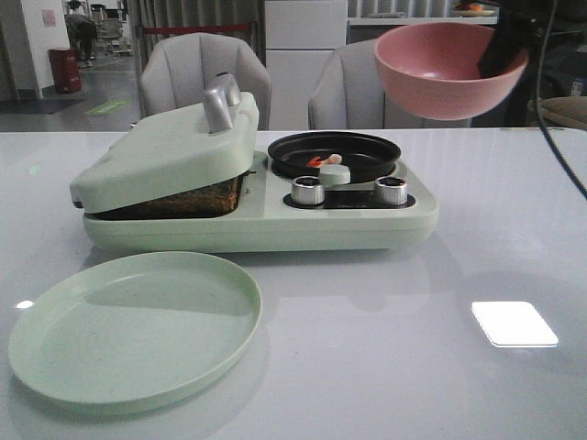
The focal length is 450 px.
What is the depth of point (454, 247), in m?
0.497
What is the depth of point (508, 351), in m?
0.343
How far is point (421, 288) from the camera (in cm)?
42.5
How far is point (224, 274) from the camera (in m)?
0.419
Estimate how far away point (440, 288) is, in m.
0.424
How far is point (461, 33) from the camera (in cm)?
46.2
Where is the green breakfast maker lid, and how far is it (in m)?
(179, 154), 0.406 m
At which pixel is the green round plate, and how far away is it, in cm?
(133, 330), 35.6 cm
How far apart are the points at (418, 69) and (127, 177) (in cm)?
31.9
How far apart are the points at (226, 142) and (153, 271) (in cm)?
14.2
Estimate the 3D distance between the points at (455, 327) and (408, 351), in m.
0.053
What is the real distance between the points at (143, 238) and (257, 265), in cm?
11.6
